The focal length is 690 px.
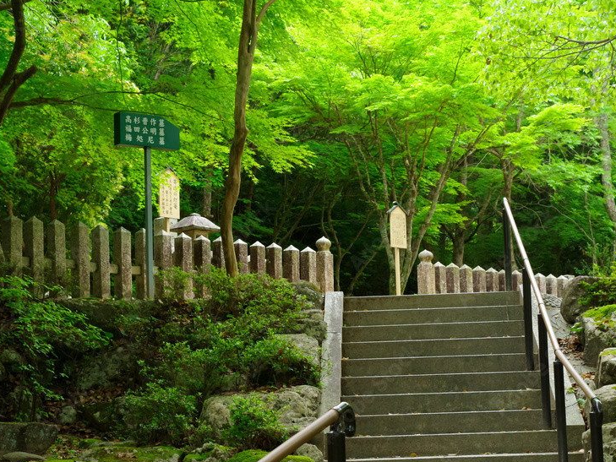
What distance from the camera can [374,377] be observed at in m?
6.46

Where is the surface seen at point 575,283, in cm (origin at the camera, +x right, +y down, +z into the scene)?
(302, 59, 775)

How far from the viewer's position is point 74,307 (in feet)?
23.7

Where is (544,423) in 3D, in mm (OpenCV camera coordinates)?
(1940, 1580, 5600)

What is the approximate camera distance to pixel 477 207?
20.7 metres

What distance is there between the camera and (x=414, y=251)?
14280mm

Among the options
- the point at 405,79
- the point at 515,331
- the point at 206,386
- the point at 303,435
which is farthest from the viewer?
the point at 405,79

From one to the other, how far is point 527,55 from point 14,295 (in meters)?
6.29

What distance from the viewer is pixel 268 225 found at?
1871cm

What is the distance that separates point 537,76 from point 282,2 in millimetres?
3279

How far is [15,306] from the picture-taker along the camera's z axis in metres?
6.54

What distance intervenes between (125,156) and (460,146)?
7.79m

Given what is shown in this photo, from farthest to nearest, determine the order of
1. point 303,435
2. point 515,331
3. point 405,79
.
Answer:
point 405,79 > point 515,331 > point 303,435

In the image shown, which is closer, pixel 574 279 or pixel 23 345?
pixel 23 345

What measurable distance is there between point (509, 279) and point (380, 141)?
6.49m

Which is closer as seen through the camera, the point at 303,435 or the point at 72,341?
the point at 303,435

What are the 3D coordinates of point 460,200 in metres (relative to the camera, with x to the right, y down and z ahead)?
(4.23, -0.84, 19.02)

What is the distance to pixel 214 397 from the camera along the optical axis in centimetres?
575

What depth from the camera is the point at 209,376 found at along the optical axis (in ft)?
20.0

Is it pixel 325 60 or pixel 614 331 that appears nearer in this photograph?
pixel 614 331

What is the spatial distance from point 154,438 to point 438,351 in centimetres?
296

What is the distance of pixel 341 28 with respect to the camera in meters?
11.6

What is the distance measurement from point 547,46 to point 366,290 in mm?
12170
